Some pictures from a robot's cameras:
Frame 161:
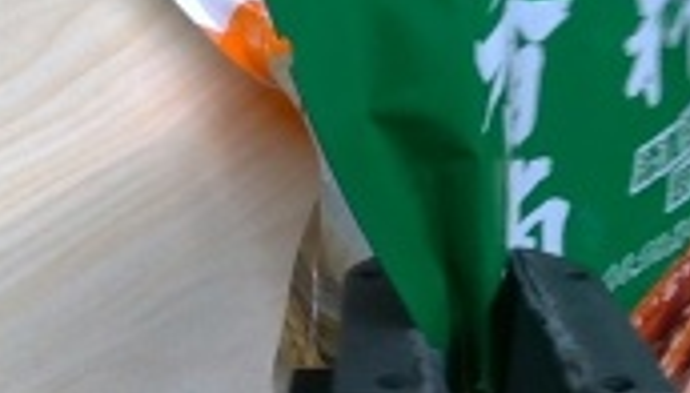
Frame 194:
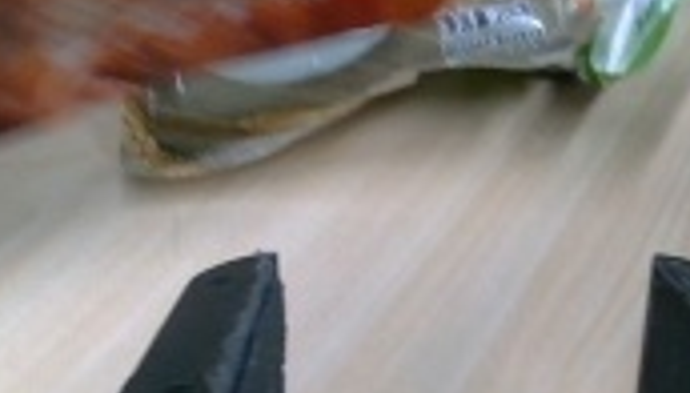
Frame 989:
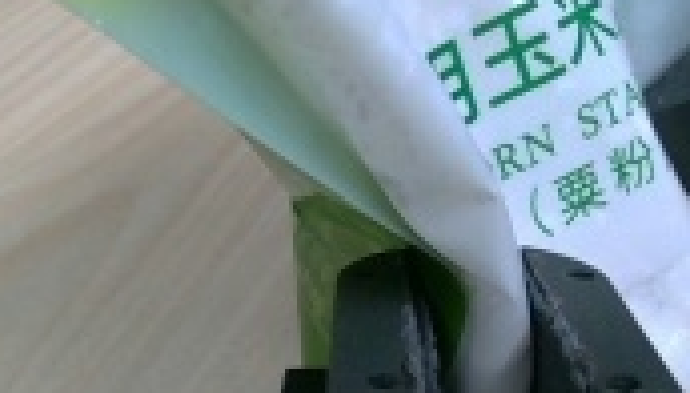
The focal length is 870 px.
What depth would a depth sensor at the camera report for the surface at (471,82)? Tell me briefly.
The depth is 9.9 centimetres.
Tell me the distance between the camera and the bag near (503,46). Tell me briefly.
Approximately 10.0 centimetres.
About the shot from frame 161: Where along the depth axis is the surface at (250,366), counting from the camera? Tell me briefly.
Close to 21.9 centimetres.
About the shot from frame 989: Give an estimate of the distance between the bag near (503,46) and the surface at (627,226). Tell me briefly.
Close to 2.8 centimetres.
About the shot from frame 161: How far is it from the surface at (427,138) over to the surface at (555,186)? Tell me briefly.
I get 2.9 centimetres.
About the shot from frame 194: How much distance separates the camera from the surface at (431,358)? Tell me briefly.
22.4 centimetres or so.
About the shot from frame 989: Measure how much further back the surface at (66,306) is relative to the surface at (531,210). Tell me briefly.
My estimate is 10.6 centimetres.
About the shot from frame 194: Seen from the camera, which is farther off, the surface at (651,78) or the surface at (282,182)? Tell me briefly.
The surface at (651,78).
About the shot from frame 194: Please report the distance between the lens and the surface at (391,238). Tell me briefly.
Close to 25.3 centimetres.
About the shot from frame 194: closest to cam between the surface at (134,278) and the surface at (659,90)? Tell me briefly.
the surface at (134,278)
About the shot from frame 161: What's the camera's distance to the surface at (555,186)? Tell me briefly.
That's 10.5 centimetres.
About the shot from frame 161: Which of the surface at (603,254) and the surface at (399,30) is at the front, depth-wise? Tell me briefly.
The surface at (399,30) is closer to the camera.
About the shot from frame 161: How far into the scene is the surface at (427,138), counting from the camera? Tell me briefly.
Estimated at 8.2 centimetres.
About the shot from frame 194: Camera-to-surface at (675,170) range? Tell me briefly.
28.8 centimetres or so.
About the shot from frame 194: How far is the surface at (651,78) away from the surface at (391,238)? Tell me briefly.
13.5 centimetres or so.
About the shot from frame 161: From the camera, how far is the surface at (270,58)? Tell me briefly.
Around 26.4 centimetres.
